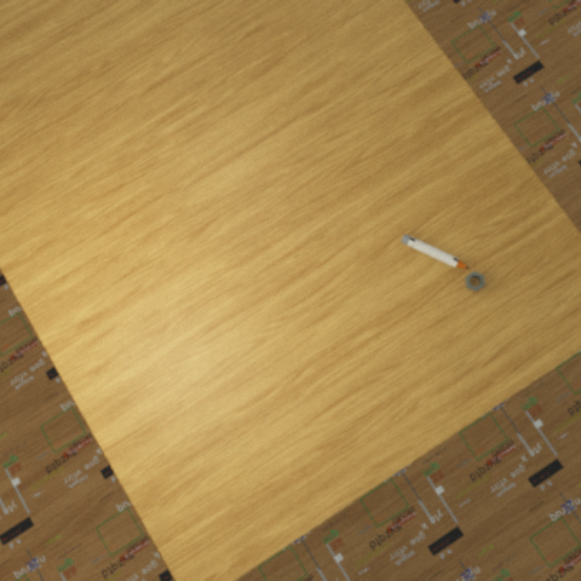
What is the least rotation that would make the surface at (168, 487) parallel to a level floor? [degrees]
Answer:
0
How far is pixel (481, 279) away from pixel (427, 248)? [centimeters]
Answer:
9
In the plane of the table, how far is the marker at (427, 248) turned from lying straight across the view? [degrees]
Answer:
27
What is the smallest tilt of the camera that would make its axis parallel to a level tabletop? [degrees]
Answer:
77
